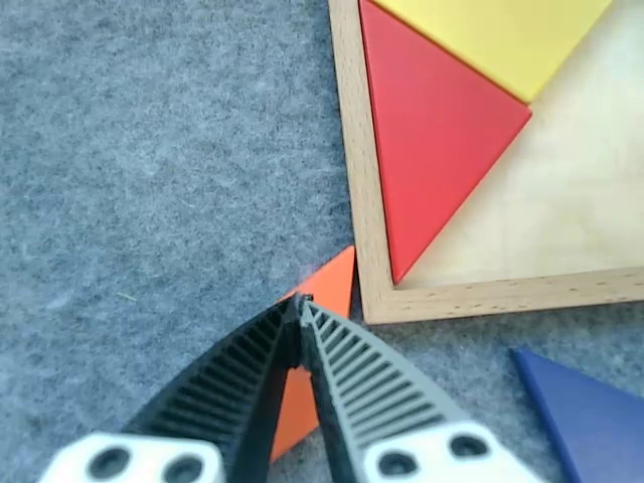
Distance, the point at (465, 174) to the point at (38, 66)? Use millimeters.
around 154 millimeters
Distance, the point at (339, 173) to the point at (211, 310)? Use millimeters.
around 60 millimeters
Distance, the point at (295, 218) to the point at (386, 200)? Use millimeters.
around 30 millimeters
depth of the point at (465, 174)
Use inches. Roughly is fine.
around 5 inches
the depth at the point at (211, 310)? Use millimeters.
around 143 millimeters
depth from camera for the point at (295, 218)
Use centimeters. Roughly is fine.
around 15 centimeters
